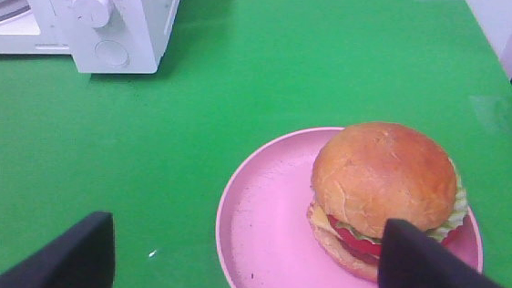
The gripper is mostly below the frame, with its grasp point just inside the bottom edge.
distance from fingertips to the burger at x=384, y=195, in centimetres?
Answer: around 21.3 centimetres
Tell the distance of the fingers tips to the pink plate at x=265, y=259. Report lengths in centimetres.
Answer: around 26.5 centimetres
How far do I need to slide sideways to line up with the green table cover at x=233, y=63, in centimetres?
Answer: 1.8 centimetres left
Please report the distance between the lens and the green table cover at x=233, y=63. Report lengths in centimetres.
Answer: around 54.7 centimetres
